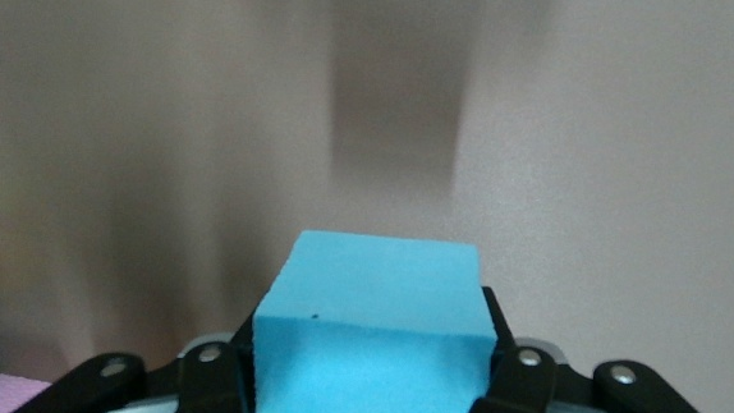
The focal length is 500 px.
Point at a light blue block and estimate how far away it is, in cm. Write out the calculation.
Pixel: (374, 331)
Opposite edges: (255, 335), (495, 335)
Size in the image = 495 - 255 = 240 px
Real size ~ 5.8 cm
Depth = focal length * real size / size in the image = 500 * 5.8 / 240 = 12.1 cm
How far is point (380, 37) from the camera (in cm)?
24.1
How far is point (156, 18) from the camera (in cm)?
24.9
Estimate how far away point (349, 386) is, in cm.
11.9
